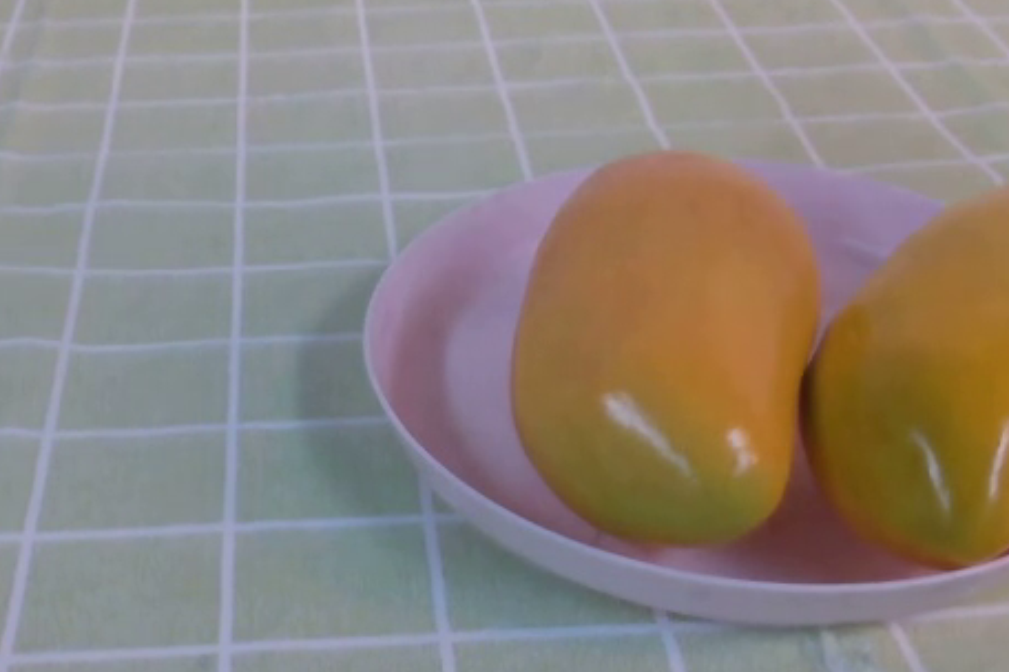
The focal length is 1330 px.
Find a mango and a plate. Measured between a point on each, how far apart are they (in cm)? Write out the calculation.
Mango: pixel (669, 308), depth ≈ 27.9 cm
Plate: pixel (443, 308), depth ≈ 37.6 cm
Difference in the image plane ≈ 4.2 cm
Depth difference = 37.6 - 27.9 = 9.7 cm
Distance = sqrt(difference in the image plane^2 + depth difference^2) = sqrt(4.2^2 + 9.7^2) = 10.6 cm
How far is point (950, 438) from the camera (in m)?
0.261
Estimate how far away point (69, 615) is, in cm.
30.0
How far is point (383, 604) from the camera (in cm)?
29.8
